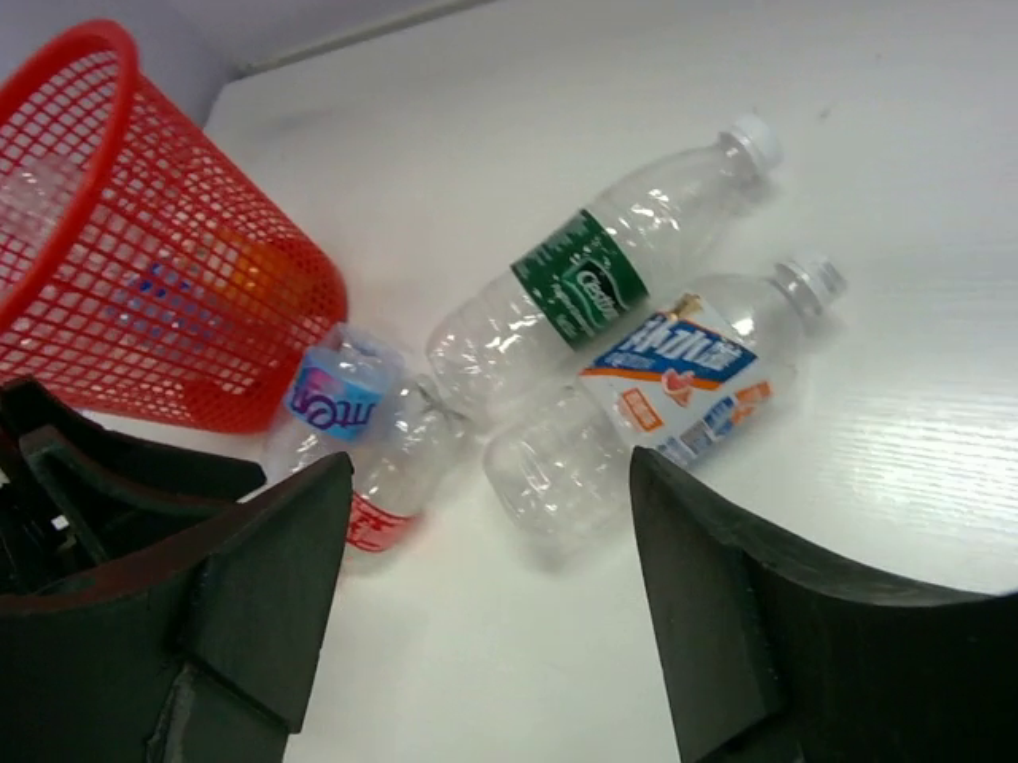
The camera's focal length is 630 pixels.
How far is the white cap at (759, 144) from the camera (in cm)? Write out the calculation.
Actual size ≈ 3.3 cm
Endpoints: (739, 118), (777, 166)
Apparent size = √((777 - 739)² + (166 - 118)²) = 61 px
Depth = focal length · actual size / apparent size = 630 · 3.3 / 61 = 34.1 cm
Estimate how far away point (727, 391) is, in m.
0.282
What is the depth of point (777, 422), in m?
0.319
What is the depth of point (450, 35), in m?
0.584
